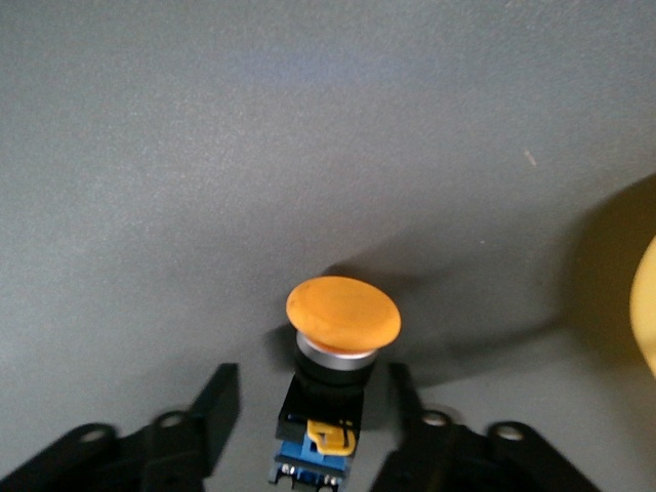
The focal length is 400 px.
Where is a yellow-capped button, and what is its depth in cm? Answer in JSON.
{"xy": [342, 313], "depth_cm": 12.7}
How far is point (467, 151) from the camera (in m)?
0.13
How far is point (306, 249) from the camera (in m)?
0.15
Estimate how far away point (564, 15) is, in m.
0.11
